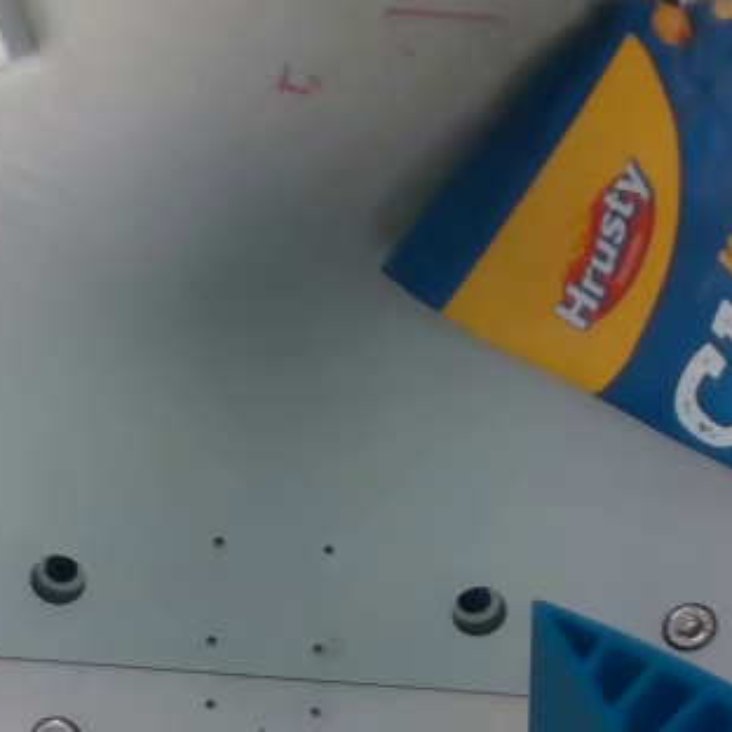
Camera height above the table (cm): 42.4
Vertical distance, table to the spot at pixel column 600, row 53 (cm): 3.0
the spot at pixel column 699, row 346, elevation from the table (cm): 3.3
